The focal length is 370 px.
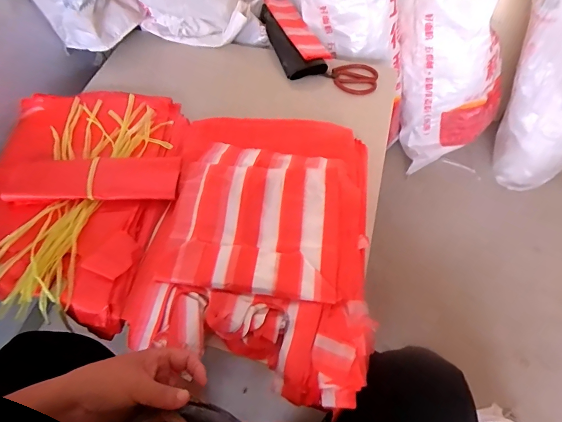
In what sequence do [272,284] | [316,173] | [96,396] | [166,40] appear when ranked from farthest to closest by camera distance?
1. [166,40]
2. [316,173]
3. [272,284]
4. [96,396]

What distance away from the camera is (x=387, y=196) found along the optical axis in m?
1.343

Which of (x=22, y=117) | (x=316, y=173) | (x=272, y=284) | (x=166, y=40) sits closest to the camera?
(x=272, y=284)

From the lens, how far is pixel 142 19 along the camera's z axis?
1.026 meters

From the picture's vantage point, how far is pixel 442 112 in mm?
1187

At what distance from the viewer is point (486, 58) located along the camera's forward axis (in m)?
1.065

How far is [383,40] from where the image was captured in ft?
3.344

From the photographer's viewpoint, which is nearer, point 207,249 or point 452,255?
point 207,249

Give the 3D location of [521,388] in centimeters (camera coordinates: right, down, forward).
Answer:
(68.8, 51.0, 109.0)

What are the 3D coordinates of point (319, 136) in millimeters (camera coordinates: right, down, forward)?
(84, -164, 811)

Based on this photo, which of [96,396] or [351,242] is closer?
[96,396]

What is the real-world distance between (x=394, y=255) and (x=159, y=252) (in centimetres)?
88.7

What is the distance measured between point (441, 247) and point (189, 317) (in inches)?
39.32

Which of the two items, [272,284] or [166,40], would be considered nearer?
[272,284]

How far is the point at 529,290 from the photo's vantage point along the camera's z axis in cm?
119.2

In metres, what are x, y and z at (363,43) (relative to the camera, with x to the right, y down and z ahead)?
(0.225, -0.459, 1.019)

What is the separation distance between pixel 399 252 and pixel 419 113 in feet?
1.553

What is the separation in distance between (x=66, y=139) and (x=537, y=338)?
1413 millimetres

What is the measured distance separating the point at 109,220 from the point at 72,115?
33.6cm

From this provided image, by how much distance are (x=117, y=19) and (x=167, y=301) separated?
0.807 meters

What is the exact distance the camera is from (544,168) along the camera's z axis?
3.951 feet

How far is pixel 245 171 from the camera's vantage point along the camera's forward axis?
0.731 meters

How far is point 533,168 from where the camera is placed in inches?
47.80
